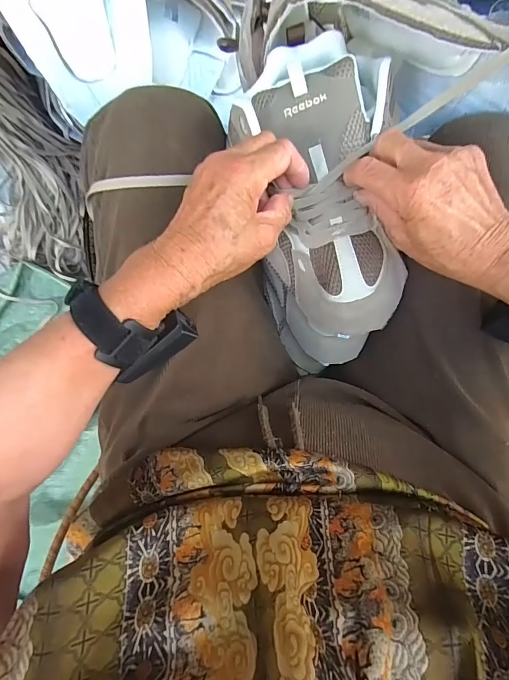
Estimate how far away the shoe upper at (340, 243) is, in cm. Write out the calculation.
Opposite edges: (303, 42), (329, 364)
Actual span ≈ 29.0 cm
Apparent span = √((329 − 303)² + (364 − 42)²) = 323 px
Focal length ≈ 390 px
Depth = focal length × actual span / apparent span = 390 × 29.0 / 323 = 35.0 cm
